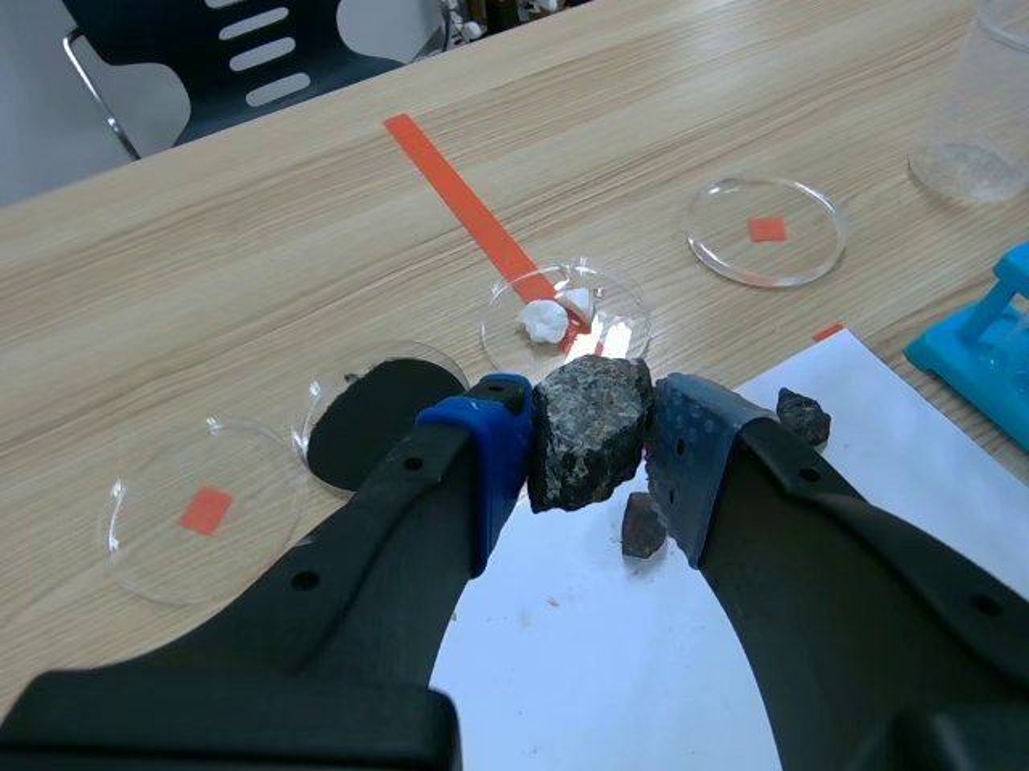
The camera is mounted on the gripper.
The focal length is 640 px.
Compute the depth of the grey speckled mineral chunk at x=595, y=402 in camera coordinates. Answer in centimeters.
Answer:
13.9
How long is the grey speckled mineral chunk at x=595, y=402 at its longest point (centimeters)?
Answer:
3.4
How much jaw opening does the grey speckled mineral chunk at x=595, y=402 require (centimeters)?
Answer:
2.4
Can you tell how far the white paper at x=595, y=659 is from the camera (centimeters)?
Answer:
24.1
